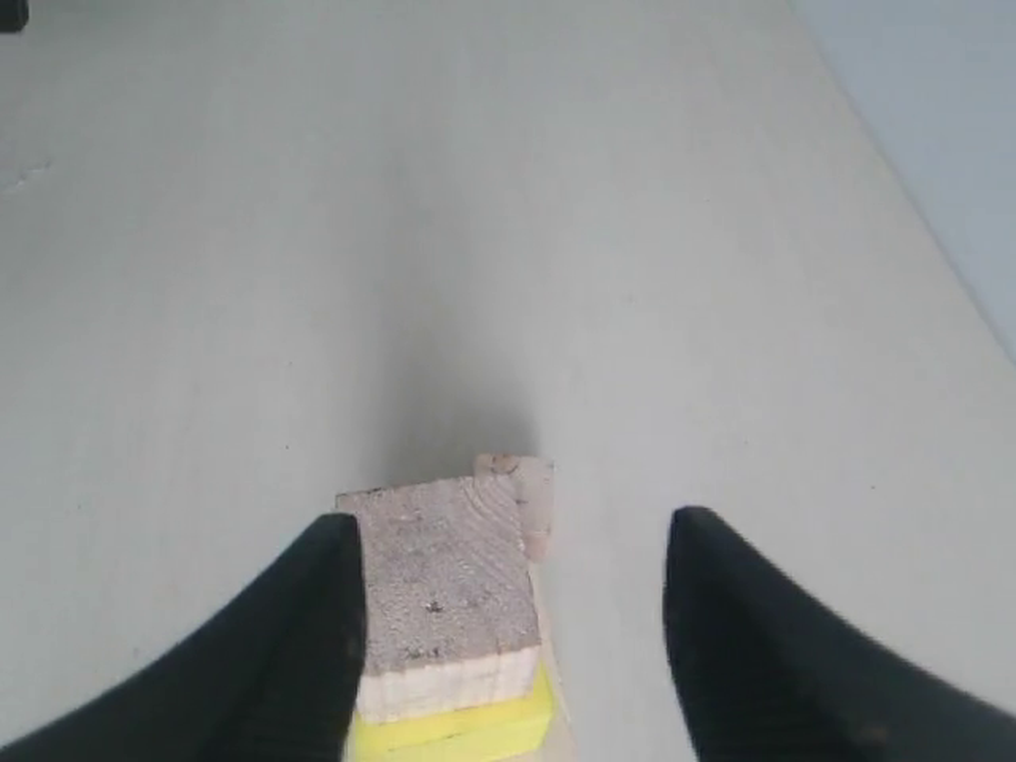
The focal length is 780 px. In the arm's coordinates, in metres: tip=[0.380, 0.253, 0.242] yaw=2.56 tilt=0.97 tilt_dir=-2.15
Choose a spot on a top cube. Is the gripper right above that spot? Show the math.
Top cube: pixel (442, 596)
Spot straight below the gripper: (499, 727)
Gap right in the picture ≈ -0.016 m
Gap up in the picture ≈ 0.022 m
Picture right, in the arm's axes = (cos(yaw), sin(yaw)) = (cos(2.56), sin(2.56)) = (-0.836, 0.549)
Picture up, in the arm's axes = (-sin(yaw), cos(yaw)) = (-0.549, -0.836)
Move = gap right × picture right + gap up × picture up = -0.016 × (-0.836, 0.549) + 0.022 × (-0.549, -0.836) = (0.001, -0.027) m
New position = tip + move = (0.380, 0.253) + (0.001, -0.027) = (0.381, 0.226) m
Distance to move = √(0.001² + (-0.027)²) = 0.027 m
Lined up (within 0.02 m)? 0.027 ≥ 0.02, so no
